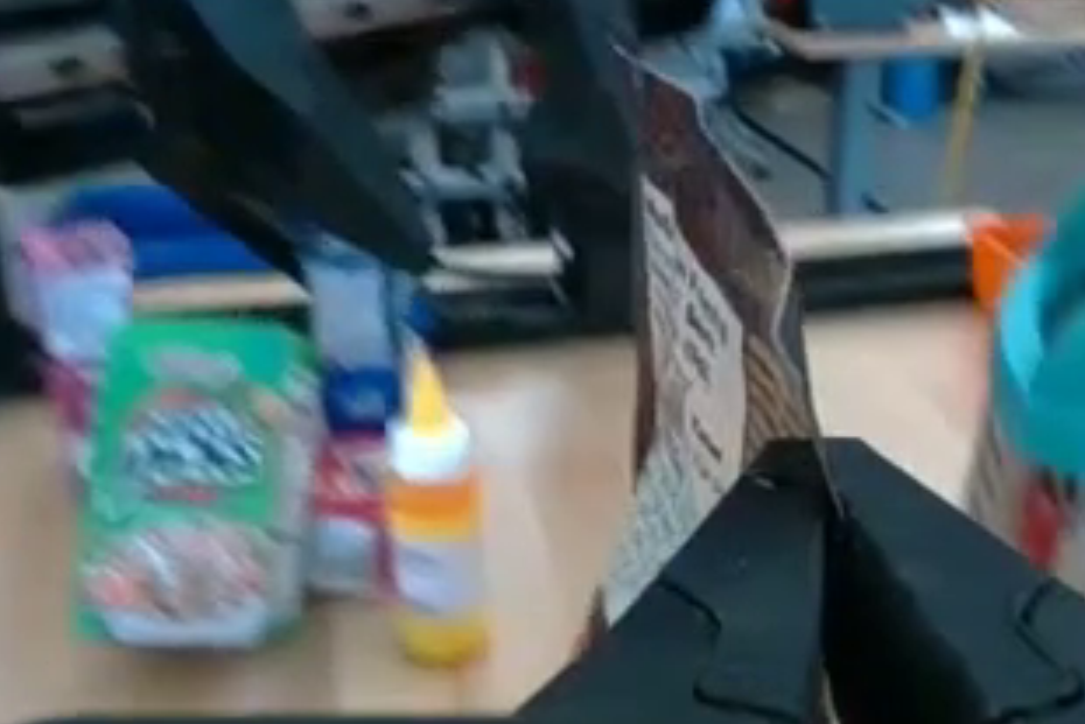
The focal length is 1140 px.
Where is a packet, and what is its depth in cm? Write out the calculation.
Pixel: (208, 424)
Edge pixels: (183, 646), (213, 322)
Apparent span = √((213 - 183)² + (646 - 322)²) = 325 px
Actual span ≈ 12.0 cm
Distance from the camera = focal length × actual span / apparent span = 1140 × 12.0 / 325 = 42.1 cm
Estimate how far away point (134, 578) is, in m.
0.41
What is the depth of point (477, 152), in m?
2.36
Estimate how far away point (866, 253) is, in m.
0.83
